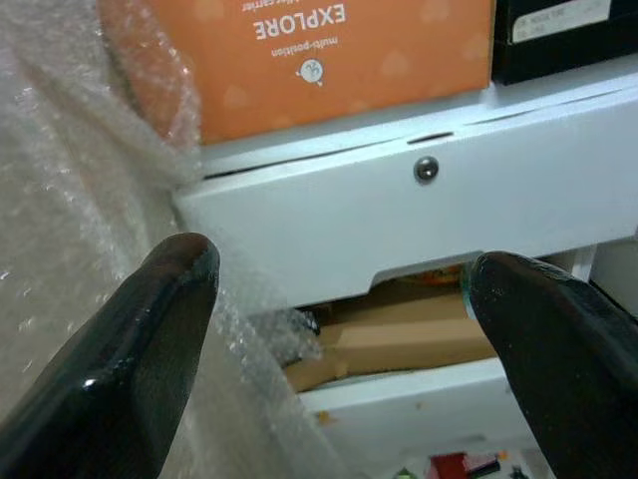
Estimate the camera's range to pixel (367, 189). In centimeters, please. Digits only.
34.7
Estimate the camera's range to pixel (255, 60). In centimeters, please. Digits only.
29.7
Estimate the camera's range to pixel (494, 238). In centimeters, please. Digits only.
39.0
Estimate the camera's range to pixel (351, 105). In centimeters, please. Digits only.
32.3
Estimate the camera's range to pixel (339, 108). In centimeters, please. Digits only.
32.4
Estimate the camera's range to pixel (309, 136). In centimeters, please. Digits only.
33.9
